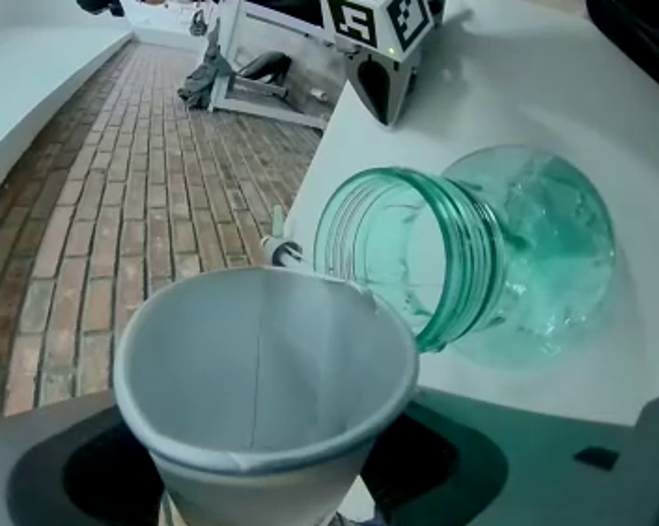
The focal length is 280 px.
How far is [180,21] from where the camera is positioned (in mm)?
2753

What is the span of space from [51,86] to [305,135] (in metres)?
1.305

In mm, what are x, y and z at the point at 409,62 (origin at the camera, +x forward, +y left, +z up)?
(285, -103, 226)

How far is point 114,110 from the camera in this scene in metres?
0.908

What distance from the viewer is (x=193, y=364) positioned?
8.6cm

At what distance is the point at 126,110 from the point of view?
0.948 meters

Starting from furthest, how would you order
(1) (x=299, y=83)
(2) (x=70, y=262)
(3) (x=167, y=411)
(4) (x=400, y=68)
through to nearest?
(1) (x=299, y=83) → (2) (x=70, y=262) → (4) (x=400, y=68) → (3) (x=167, y=411)

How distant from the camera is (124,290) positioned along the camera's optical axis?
442 millimetres

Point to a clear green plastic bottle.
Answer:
[471, 247]

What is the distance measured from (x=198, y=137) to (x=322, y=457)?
4.040 feet

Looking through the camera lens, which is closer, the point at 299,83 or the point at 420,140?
the point at 420,140

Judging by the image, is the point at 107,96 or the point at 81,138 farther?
the point at 107,96

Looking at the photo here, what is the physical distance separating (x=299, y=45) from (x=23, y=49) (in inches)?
81.88

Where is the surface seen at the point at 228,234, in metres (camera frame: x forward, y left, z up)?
(0.687, 0.257, 0.074)

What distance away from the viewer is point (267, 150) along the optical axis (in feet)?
3.872

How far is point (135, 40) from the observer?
2.419m

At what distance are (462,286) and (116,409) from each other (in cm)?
11.2

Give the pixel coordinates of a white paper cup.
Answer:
(258, 403)

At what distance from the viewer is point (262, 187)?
3.028 feet
